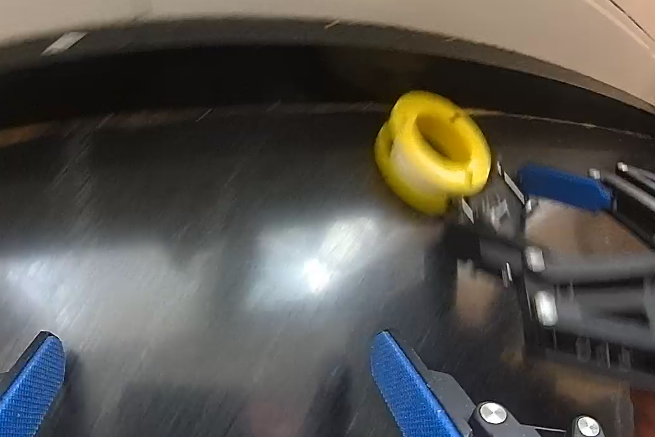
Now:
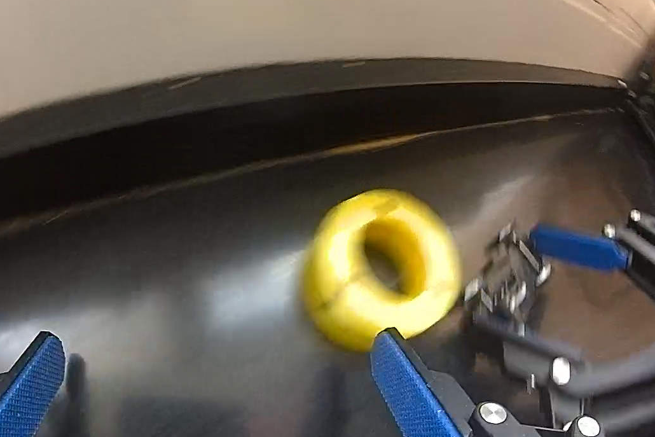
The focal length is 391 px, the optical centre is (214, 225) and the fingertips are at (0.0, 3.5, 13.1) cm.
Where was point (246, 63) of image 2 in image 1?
[373, 21]
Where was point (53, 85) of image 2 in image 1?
[229, 3]
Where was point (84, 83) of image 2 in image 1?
[253, 7]
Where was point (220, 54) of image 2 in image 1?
[360, 11]
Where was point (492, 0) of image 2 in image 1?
[555, 12]
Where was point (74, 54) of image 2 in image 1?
out of view
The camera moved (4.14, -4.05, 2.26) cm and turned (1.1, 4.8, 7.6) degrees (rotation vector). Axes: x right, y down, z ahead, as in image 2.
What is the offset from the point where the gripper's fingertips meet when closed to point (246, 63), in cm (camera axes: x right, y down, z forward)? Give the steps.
Same point in image 1: (373, 21)
Lens distortion: too large to triangulate
Depth by eye ~ 14.9 cm
Right of the camera ~ 1.3 cm
Down from the camera ~ -6.6 cm
Offset = (right, down, depth) - fingertips = (1.3, -6.6, 14.9) - (0.0, 3.5, 13.1) = (1.3, -10.1, 1.8) cm
Between the fingers? no
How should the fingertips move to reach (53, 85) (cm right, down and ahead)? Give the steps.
Same point in image 1: (229, 3)
Lens distortion: too large to triangulate
Depth by eye ~ 12.7 cm
Right of the camera ~ -5.8 cm
Down from the camera ~ -5.1 cm
Offset = (right, down, depth) - fingertips = (-5.8, -5.1, 12.7) - (0.0, 3.5, 13.1) = (-5.8, -8.6, -0.4) cm
Between the fingers? no
